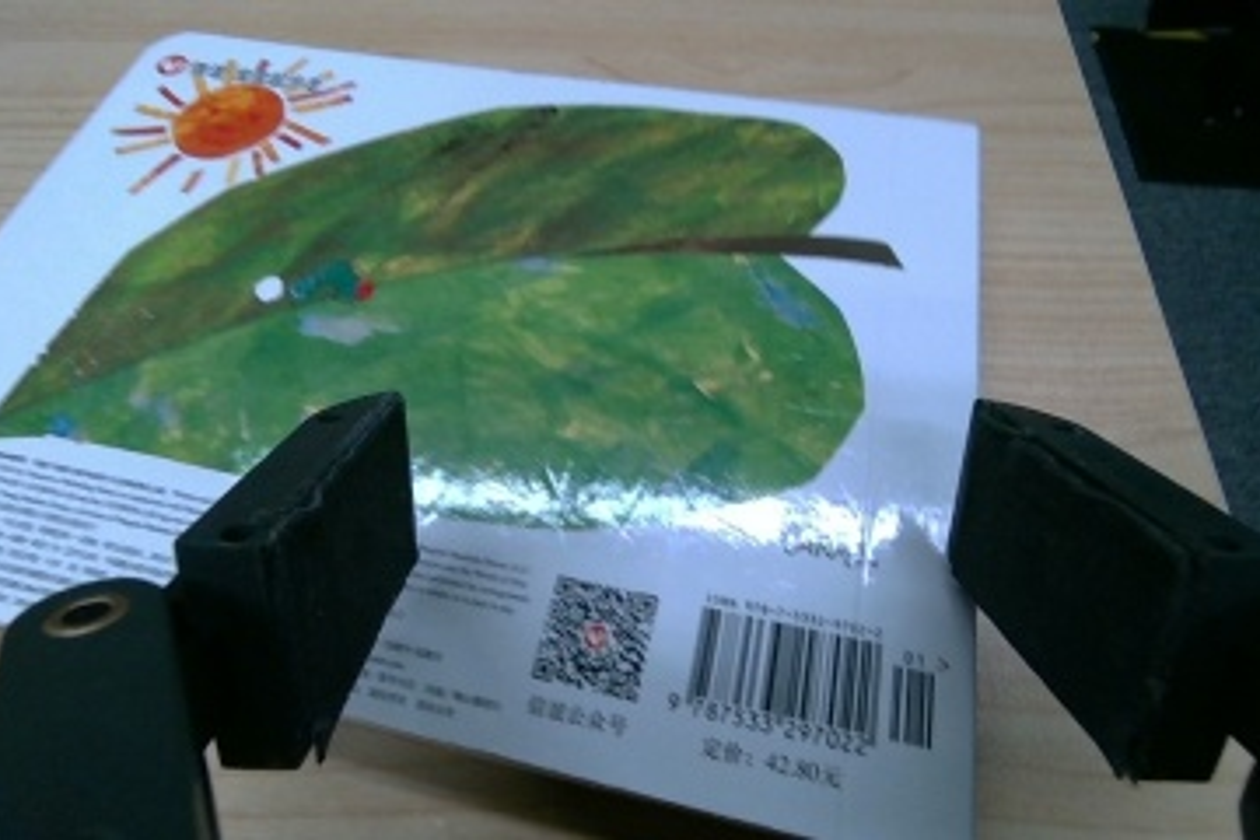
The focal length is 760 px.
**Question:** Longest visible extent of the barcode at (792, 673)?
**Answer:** 2.3cm

